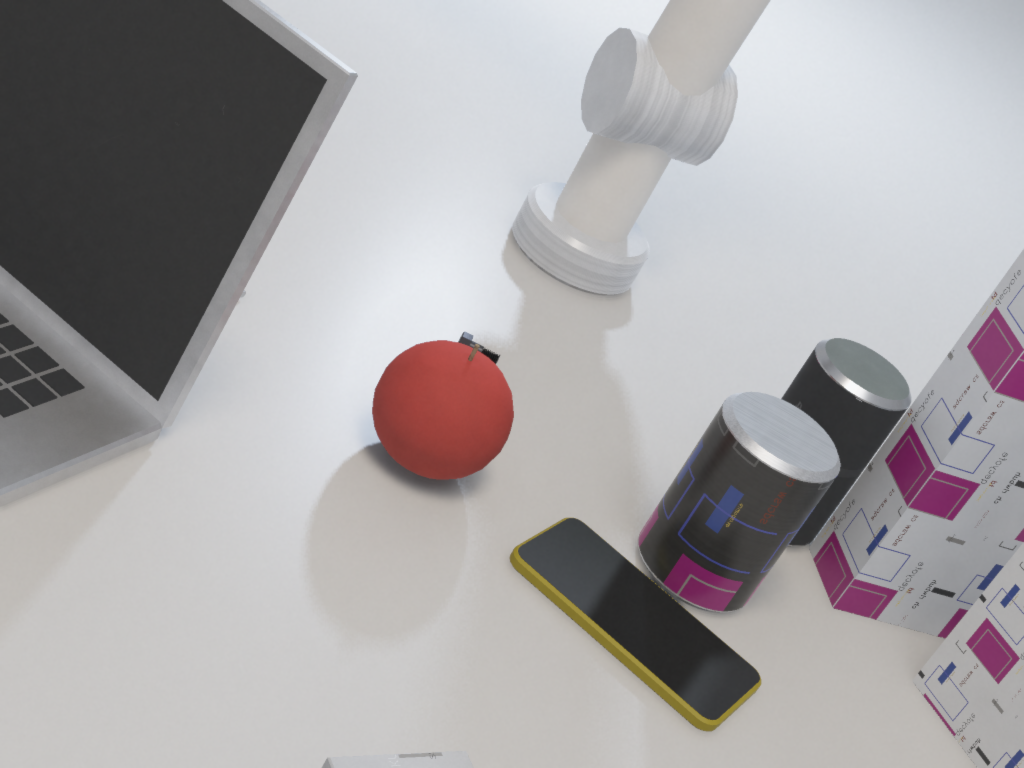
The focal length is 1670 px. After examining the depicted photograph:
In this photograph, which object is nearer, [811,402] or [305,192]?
[811,402]

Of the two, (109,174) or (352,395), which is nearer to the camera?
(109,174)

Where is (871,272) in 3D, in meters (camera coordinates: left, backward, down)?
(-0.317, -1.475, -0.098)

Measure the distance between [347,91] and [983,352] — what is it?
39.8cm

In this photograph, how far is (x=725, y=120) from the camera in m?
1.149

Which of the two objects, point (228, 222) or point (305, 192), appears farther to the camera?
point (305, 192)

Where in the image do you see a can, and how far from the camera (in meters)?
[738,501], 0.909 meters

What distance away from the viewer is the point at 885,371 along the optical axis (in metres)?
1.015

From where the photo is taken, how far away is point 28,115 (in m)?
0.859

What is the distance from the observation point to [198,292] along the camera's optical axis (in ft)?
2.718

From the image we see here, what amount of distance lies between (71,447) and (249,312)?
20.6cm

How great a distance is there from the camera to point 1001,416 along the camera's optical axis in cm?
93.8

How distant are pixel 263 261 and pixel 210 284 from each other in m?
0.219

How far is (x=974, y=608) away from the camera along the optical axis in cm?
95.5

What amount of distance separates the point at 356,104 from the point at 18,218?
45.2 centimetres

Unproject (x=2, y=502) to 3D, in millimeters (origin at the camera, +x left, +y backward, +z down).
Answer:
(234, -767, 54)

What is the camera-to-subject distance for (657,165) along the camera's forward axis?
117.0cm

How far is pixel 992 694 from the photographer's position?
3.089 ft
